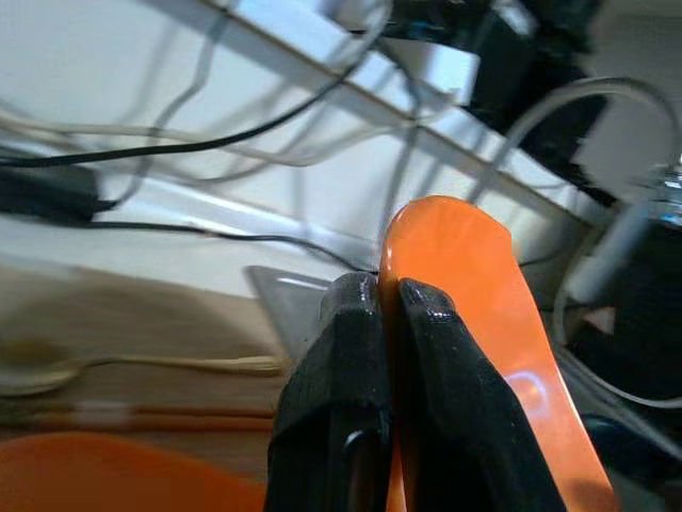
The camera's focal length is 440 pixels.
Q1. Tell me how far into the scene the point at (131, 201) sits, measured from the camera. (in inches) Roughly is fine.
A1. 16

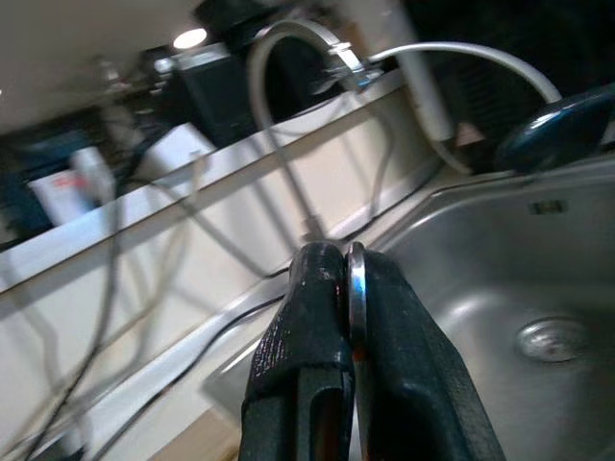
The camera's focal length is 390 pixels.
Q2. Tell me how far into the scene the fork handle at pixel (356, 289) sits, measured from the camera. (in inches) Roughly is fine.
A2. 3

